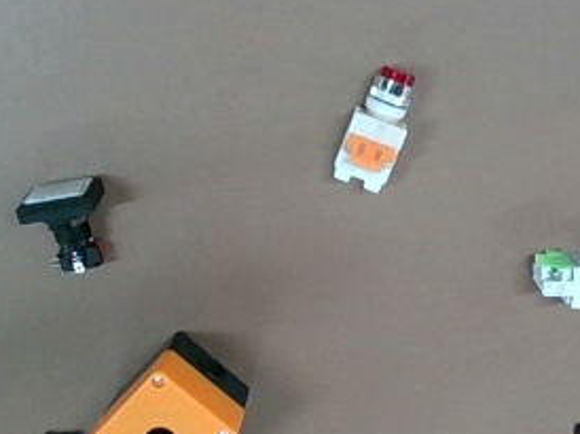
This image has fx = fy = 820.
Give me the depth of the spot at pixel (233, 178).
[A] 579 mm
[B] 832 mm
[A]
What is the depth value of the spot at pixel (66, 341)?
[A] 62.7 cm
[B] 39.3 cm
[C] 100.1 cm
[A]
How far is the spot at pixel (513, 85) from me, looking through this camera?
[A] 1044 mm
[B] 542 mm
[B]
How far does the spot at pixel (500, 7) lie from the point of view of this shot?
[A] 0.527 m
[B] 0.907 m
[A]
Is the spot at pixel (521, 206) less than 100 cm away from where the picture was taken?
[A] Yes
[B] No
[A]
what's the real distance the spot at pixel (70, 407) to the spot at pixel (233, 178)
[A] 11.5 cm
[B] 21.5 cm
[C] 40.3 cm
[B]
